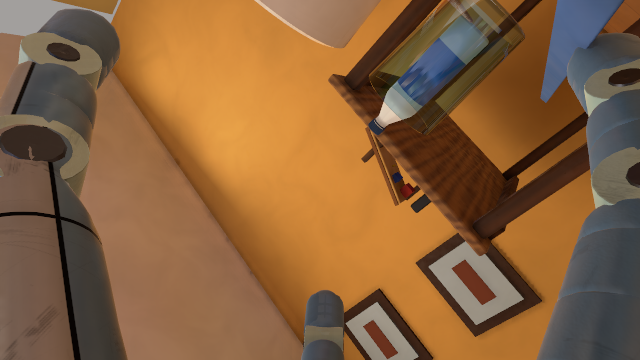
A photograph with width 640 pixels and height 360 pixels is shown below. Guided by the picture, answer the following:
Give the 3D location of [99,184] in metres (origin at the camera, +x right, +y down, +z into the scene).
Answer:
(-1.568, 0.032, 2.693)

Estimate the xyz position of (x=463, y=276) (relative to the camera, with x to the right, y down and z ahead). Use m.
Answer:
(0.837, 0.563, 2.209)

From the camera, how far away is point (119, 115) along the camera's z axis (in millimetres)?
3265

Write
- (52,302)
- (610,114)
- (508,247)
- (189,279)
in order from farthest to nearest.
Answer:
(189,279)
(508,247)
(610,114)
(52,302)

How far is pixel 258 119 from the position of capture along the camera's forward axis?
2.82 m

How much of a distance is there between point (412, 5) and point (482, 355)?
2.10 meters

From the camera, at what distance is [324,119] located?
8.370 feet

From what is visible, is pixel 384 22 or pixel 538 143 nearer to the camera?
pixel 538 143

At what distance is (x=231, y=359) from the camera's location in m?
2.48

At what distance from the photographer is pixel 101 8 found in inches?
160.29

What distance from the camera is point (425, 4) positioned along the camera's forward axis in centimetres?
97.6

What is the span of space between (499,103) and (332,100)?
39.57 inches

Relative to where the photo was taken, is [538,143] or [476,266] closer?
[538,143]

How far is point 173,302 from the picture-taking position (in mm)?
2478

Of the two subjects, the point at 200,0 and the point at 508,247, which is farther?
the point at 200,0

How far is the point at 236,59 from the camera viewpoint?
2842 millimetres

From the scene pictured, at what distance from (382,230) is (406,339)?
2.380 feet

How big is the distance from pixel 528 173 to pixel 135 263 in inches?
95.69

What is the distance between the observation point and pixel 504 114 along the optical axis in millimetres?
2015

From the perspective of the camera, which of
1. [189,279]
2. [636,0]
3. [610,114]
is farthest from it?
[189,279]

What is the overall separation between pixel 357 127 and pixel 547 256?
129.4 centimetres

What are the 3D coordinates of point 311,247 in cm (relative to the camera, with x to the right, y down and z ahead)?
(-6.2, 49.2, 276.0)

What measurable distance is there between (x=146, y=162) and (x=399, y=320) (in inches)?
90.89
